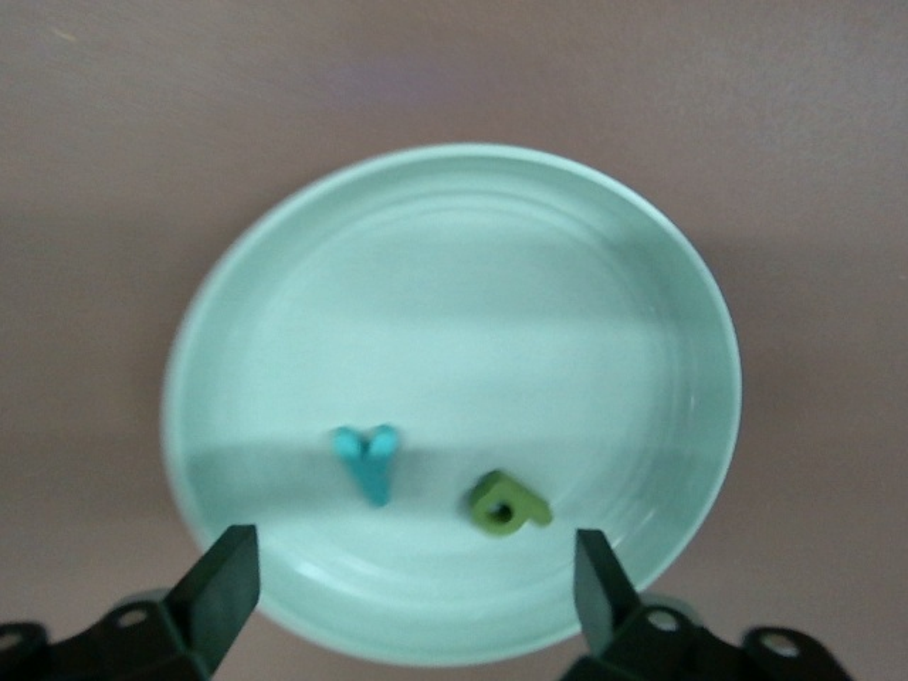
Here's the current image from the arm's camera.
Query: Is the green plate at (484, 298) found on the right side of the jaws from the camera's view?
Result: Yes
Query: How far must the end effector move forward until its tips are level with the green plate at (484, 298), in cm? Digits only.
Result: 4.1
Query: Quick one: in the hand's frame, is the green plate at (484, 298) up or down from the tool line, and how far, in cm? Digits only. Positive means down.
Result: -7.1
